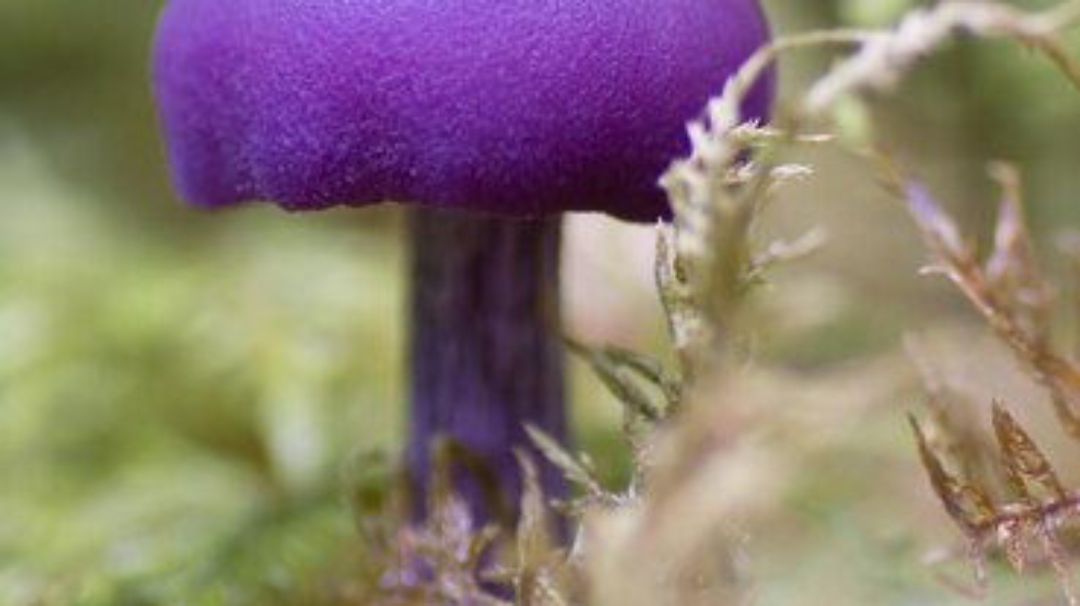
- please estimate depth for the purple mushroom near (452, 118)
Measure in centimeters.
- Roughly 10.7 centimeters.
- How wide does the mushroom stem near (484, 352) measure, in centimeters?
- Roughly 0.7 centimeters.
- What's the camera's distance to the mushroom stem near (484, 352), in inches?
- Roughly 5.0 inches.
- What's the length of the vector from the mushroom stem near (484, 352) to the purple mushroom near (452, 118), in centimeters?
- Roughly 2.4 centimeters.
